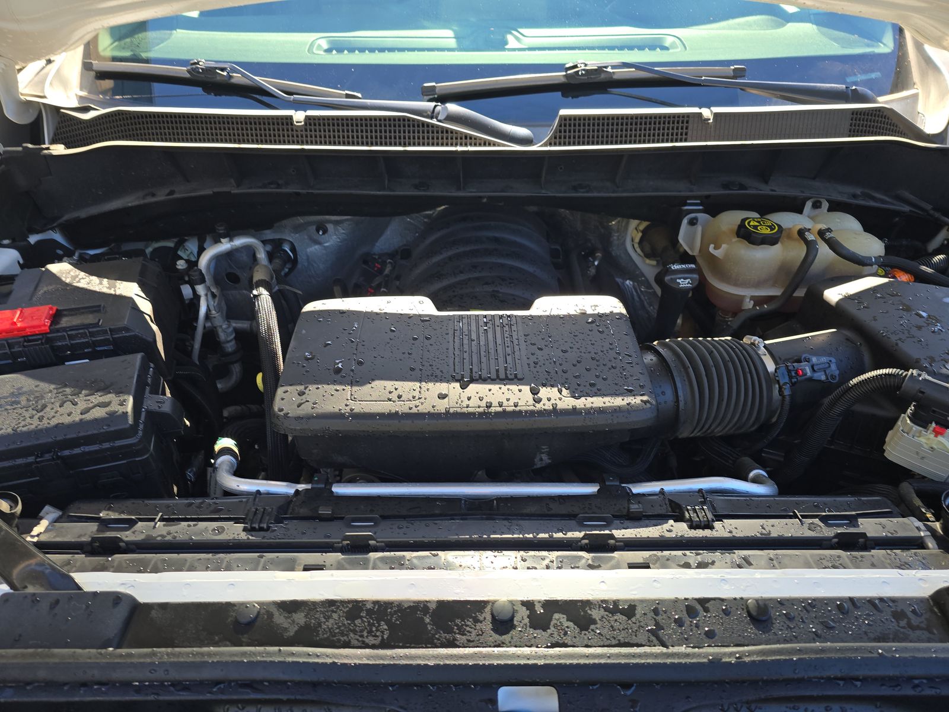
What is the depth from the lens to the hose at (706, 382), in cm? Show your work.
Opposite edges: (649, 346), (775, 415)
True span across the view ≈ 18.6 cm
Apparent span = sqrt((775 - 649)^2 + (415 - 346)^2) = 144 px
Focal length ≈ 630 px
Depth = focal length * true span / apparent span = 630 * 18.6 / 144 = 81.4 cm
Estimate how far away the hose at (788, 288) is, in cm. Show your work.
Opposite edges: (809, 228), (728, 336)
True span across the view ≈ 19.2 cm
Apparent span = sqrt((809 - 728)^2 + (336 - 228)^2) = 135 px
Depth = focal length * true span / apparent span = 630 * 19.2 / 135 = 89.6 cm
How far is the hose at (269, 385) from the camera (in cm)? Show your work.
Opposite edges: (261, 263), (280, 479)
True span across the view ≈ 30.0 cm
Apparent span = sqrt((280 - 261)^2 + (479 - 263)^2) = 217 px
Depth = focal length * true span / apparent span = 630 * 30.0 / 217 = 87.1 cm
